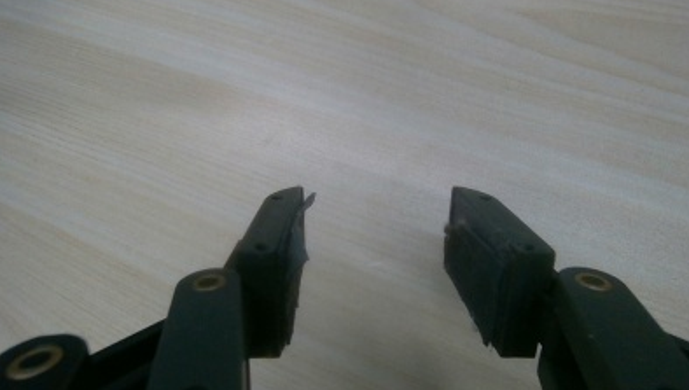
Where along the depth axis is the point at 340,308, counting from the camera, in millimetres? around 132 mm
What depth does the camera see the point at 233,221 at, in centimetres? around 14.5 cm
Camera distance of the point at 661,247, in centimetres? around 12.0 cm
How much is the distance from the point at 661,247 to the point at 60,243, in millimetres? around 219 mm
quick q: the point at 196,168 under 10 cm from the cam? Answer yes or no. no
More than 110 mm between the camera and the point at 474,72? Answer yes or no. yes
